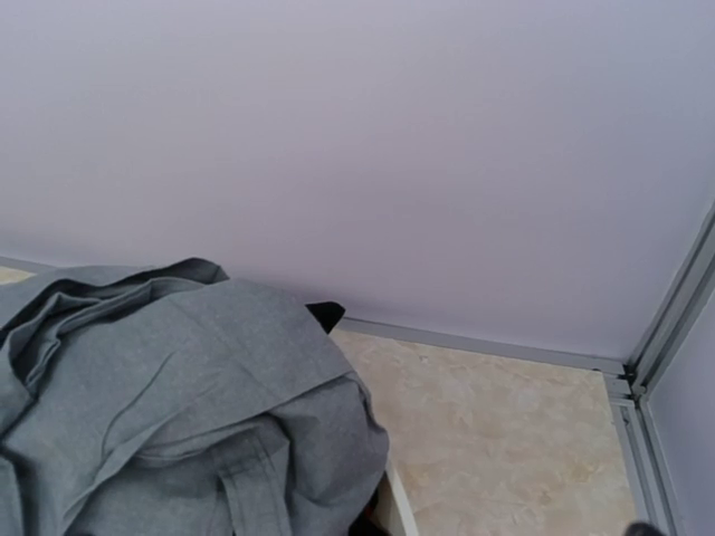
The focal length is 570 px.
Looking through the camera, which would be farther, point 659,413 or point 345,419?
point 659,413

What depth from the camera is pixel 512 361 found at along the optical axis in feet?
1.949

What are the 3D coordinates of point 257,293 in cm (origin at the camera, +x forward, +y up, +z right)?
(37.0, -1.6, -6.2)

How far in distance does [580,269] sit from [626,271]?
5.0 centimetres

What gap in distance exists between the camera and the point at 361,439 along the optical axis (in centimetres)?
33.2

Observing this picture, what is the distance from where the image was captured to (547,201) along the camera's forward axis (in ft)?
1.705

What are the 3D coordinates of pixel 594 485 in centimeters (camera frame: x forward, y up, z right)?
(47.3, -19.6, 21.9)

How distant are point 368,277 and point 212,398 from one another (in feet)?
1.054

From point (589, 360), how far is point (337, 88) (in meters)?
0.409

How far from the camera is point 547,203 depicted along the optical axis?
52.1 cm

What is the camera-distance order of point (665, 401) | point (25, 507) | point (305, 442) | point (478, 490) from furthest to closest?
point (665, 401) > point (478, 490) > point (305, 442) > point (25, 507)

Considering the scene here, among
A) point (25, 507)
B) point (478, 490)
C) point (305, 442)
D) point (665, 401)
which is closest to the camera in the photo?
point (25, 507)

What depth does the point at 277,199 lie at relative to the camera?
0.554 m

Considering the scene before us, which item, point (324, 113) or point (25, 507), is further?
point (324, 113)

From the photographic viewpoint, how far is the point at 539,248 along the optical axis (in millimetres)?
550

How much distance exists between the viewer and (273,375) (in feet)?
1.038

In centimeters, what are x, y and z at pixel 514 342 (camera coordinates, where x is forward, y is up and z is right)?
(62.4, -8.3, 18.2)

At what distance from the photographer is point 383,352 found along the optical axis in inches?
22.86

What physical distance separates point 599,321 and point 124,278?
0.485 m

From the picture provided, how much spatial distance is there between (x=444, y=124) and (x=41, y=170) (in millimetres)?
423

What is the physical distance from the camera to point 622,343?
1.994 ft

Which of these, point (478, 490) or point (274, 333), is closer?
point (274, 333)

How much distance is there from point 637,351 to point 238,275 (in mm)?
459
